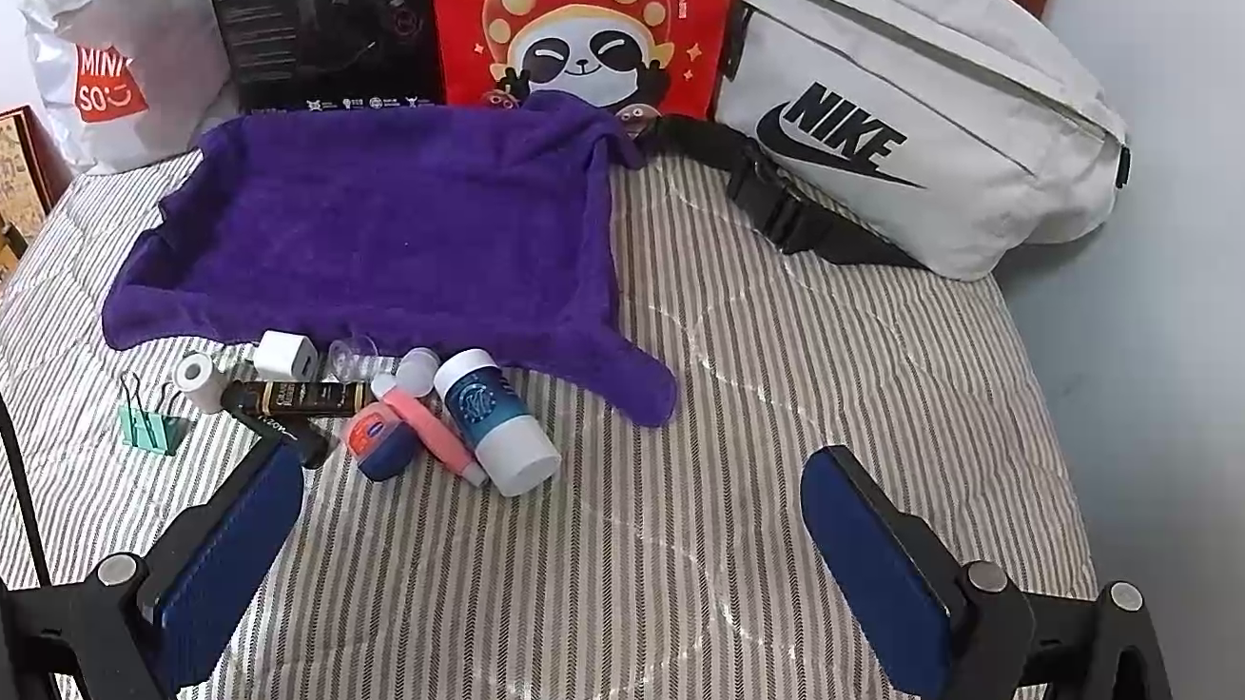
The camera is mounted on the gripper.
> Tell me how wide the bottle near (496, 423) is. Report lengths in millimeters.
Around 35 millimeters, I'd say.
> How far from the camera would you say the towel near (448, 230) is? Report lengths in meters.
Estimated at 0.412 meters.
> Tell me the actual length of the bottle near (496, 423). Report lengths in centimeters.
My estimate is 8.1 centimeters.
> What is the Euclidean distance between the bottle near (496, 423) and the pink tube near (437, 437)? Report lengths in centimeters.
My estimate is 4.0 centimeters.
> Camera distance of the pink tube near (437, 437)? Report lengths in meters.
Approximately 0.301 meters.
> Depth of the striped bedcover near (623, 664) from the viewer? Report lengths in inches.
I'd estimate 9.0 inches.
